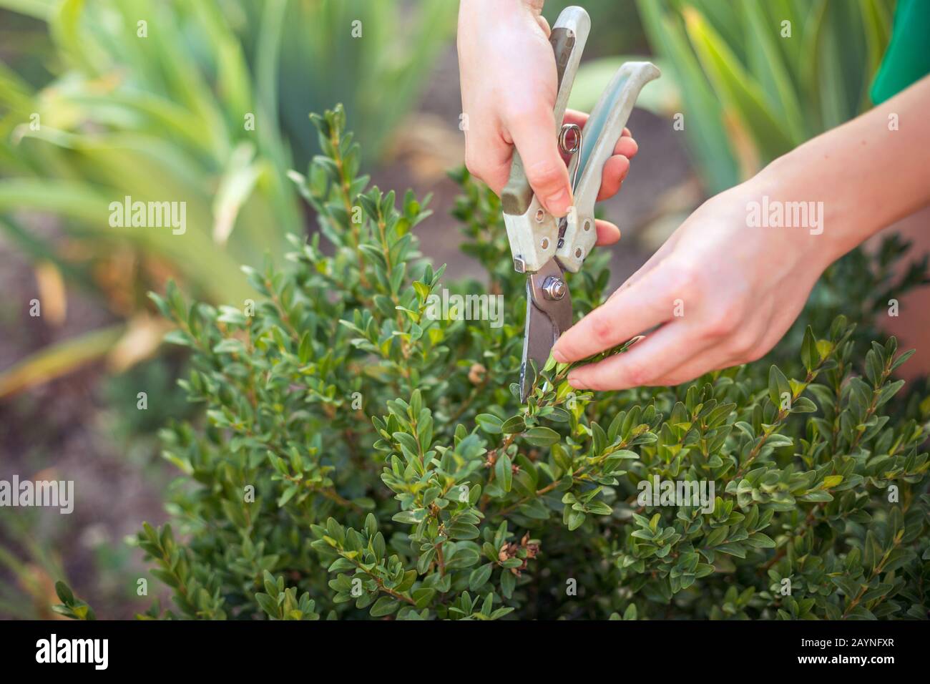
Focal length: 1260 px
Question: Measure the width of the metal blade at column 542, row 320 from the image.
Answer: Around 2.2 cm

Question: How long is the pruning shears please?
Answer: Around 19.0 cm

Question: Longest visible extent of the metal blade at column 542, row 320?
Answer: Around 7.1 cm

